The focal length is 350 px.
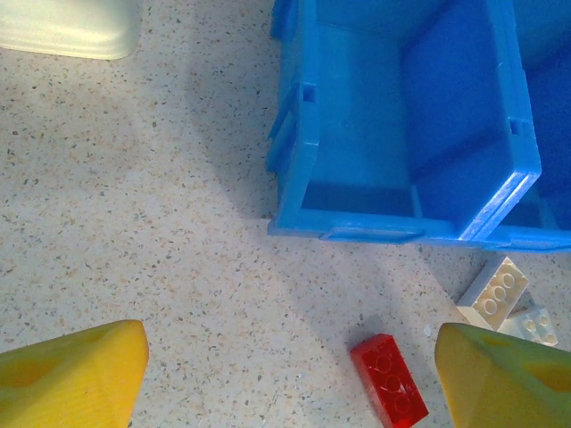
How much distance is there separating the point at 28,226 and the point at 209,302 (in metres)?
0.139

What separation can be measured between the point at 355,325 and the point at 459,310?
0.103 metres

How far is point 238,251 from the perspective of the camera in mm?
276

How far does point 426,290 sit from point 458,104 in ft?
0.522

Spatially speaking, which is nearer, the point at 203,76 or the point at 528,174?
the point at 528,174

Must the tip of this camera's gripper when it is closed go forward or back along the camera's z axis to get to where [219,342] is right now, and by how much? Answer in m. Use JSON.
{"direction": "forward", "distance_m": 0.163}

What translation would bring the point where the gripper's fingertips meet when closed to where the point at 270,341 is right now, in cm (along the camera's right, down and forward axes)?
(-1.2, 6.4, 17.2)

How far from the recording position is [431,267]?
31.5 centimetres

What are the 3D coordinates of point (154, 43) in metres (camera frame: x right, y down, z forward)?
(-0.114, -0.148, 0.300)

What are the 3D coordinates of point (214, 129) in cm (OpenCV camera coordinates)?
(-6.0, -7.1, 29.5)

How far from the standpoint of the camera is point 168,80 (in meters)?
0.295

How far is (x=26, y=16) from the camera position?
0.783 ft

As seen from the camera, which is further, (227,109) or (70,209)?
(227,109)

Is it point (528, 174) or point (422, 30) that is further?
point (422, 30)

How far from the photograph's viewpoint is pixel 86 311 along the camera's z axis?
0.240 meters

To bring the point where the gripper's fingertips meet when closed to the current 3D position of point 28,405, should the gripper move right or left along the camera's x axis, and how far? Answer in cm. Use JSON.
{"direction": "left", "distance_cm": 4.2}

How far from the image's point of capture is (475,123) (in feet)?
0.835

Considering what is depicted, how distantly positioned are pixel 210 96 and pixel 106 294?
18.0 centimetres

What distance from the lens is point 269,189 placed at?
0.294 meters

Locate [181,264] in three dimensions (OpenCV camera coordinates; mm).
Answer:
(-79, 39, 263)

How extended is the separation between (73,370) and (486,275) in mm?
330

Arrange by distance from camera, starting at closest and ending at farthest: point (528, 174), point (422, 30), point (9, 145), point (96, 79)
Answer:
point (528, 174) → point (9, 145) → point (96, 79) → point (422, 30)

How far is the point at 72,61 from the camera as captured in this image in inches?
10.97

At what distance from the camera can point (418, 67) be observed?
331 millimetres

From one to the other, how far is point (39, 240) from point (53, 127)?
8.8 centimetres

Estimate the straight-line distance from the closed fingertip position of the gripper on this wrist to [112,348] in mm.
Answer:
43

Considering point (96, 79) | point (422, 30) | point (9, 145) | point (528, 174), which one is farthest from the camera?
point (422, 30)
